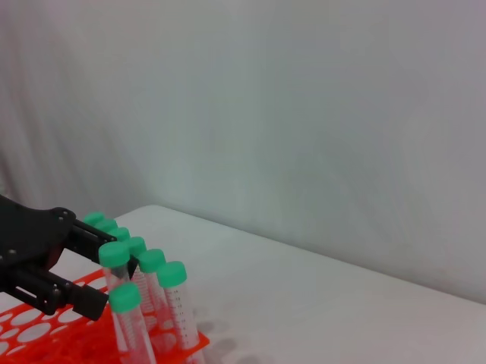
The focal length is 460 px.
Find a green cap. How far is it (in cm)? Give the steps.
Location: (172, 274)
Edges: (158, 278), (185, 270)
Size in the image = √((185 - 158)² + (278 - 270)²) = 28 px
Real size ≈ 2.0 cm
Depth = focal length × real size / size in the image = 460 × 2.0 / 28 = 32.9 cm
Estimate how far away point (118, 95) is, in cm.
76.8
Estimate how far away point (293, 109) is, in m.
0.511
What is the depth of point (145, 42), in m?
0.662
